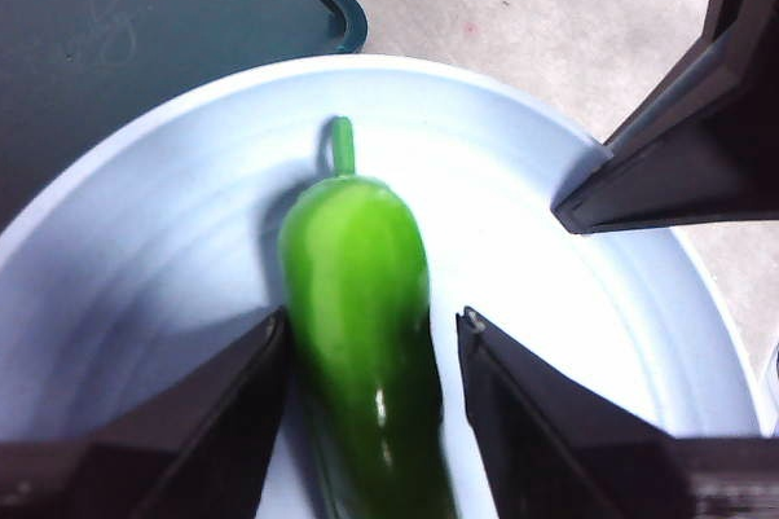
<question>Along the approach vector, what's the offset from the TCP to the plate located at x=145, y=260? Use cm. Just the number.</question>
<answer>0.8</answer>
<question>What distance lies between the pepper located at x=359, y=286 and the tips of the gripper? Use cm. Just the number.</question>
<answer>1.9</answer>
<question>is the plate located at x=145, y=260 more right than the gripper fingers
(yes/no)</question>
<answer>no</answer>
